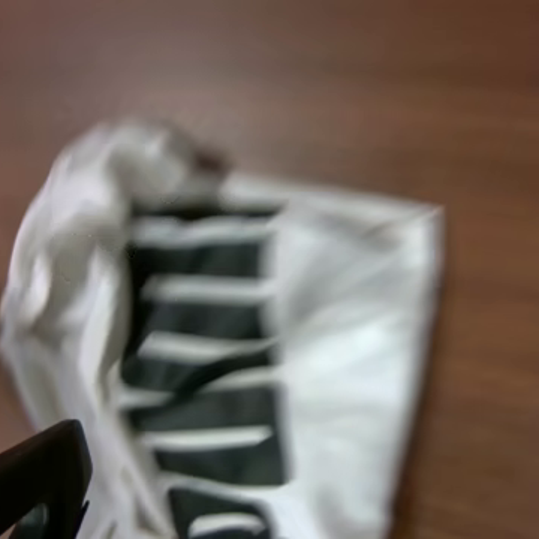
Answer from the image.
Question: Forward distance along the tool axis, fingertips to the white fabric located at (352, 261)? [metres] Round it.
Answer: Around 0.17 metres to go.

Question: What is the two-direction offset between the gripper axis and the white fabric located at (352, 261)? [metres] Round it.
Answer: You'd move 0.01 metres right and 0.03 metres down.

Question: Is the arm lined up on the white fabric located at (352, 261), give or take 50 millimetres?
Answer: Yes.

